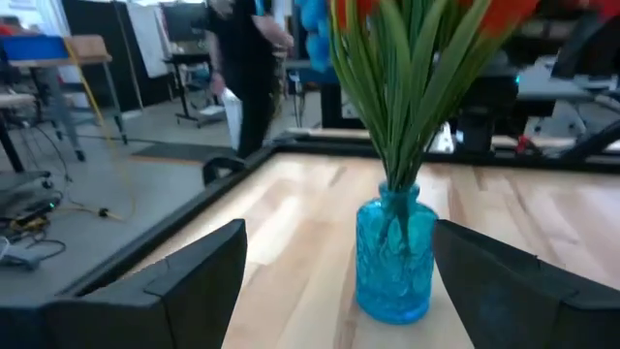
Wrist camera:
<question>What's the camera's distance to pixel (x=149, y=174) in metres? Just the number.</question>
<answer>2.78</answer>
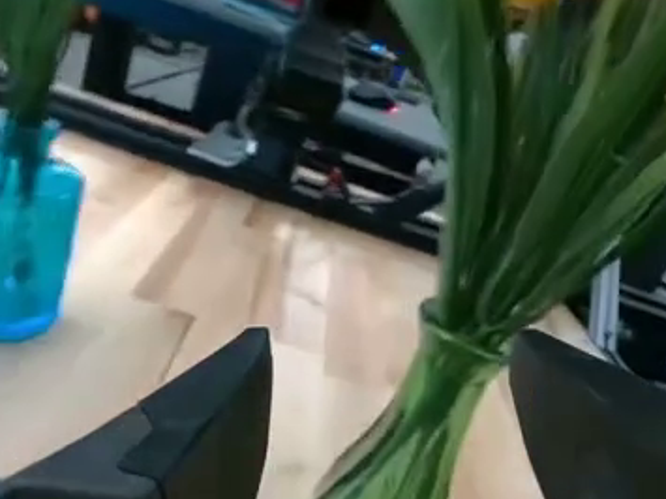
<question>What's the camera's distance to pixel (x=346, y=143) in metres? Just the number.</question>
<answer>0.95</answer>
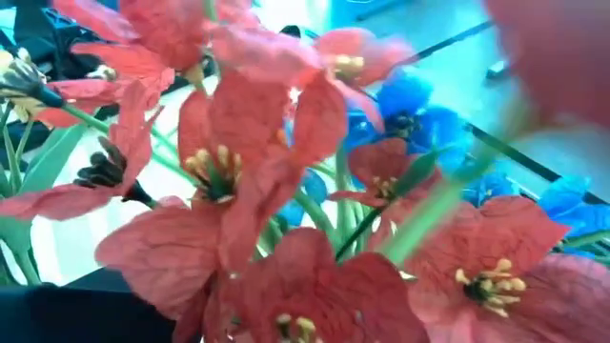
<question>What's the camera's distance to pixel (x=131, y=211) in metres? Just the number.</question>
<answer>0.43</answer>
